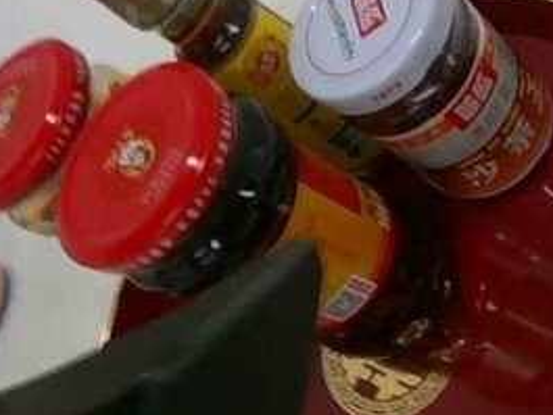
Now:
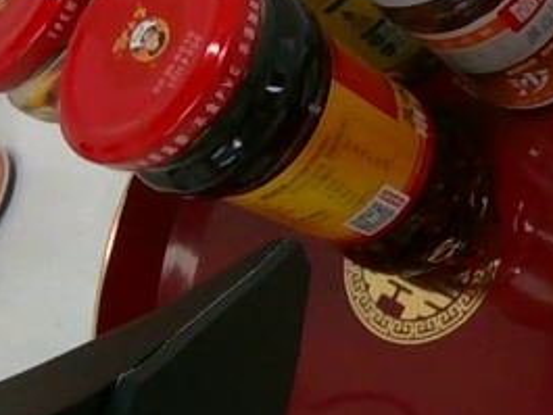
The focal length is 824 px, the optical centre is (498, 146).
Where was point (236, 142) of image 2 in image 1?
[215, 243]
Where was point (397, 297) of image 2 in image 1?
[372, 379]
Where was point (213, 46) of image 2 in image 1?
[192, 160]
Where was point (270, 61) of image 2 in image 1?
[243, 169]
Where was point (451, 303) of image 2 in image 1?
[422, 381]
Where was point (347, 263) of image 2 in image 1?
[325, 351]
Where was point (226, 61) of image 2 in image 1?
[204, 172]
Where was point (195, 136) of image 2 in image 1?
[178, 239]
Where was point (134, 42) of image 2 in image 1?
[123, 160]
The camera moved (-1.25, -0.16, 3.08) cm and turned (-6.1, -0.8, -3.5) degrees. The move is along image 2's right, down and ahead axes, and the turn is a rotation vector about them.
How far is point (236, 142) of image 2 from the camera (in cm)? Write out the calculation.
Same point in image 1: (215, 243)
Lens distortion: small
With the camera's turn undone = (215, 243) rotated by (6.1, 0.8, 3.5) degrees = (227, 138)
Disparity in x = 227 - 236 = -9 px, too small to triangulate
Estimated depth ≈ 20.7 cm
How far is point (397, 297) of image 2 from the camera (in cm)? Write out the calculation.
Same point in image 1: (372, 379)
Lens distortion: small
With the camera's turn undone = (372, 379) rotated by (6.1, 0.8, 3.5) degrees = (376, 279)
Disparity in x = 376 - 397 = -21 px
Pixels from centre = 376 - 498 = -122 px
Depth = (focal length × move right - pixels from centre × move ahead) / disparity = (824 × (-1.25) - (-122) × 3.08) / (-21) = (-1030 - (-375.76)) / (-21) = -654.24 / (-21) = 31.2 cm
